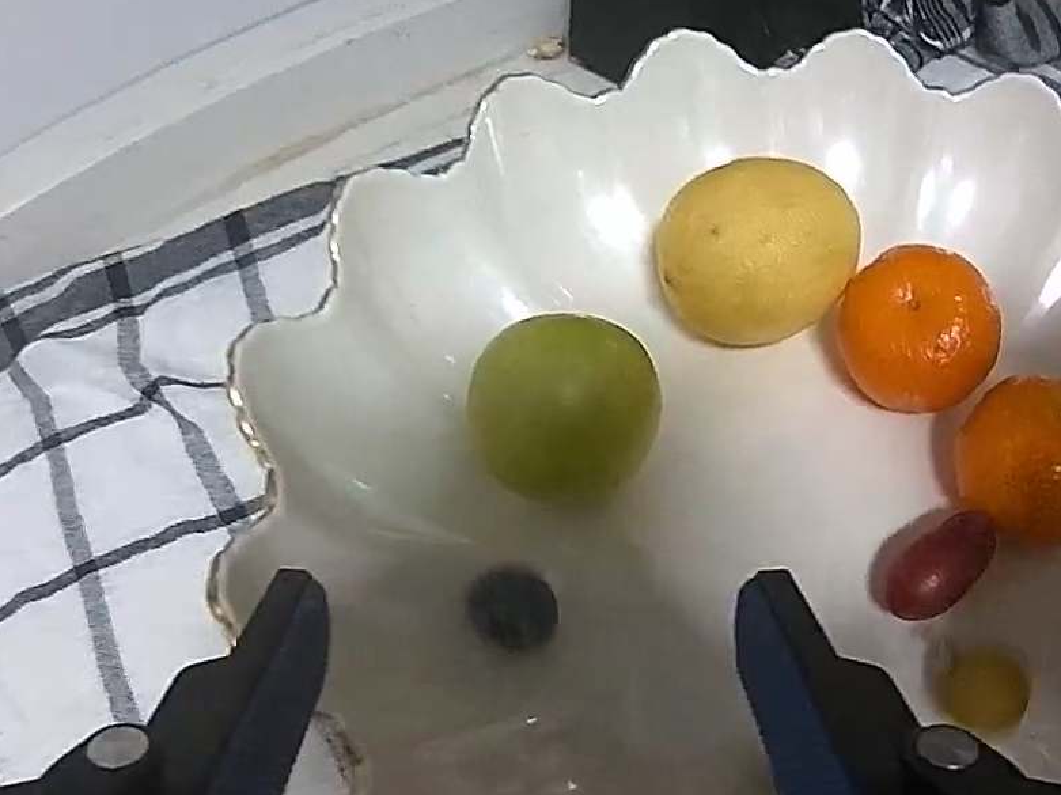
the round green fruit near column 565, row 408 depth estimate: 19.6 centimeters.
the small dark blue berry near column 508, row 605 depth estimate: 19.3 centimeters.
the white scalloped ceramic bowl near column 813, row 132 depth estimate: 26.4 centimeters.
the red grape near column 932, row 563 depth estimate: 18.0 centimeters.
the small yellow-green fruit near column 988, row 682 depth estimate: 16.2 centimeters.
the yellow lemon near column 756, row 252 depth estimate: 21.8 centimeters.
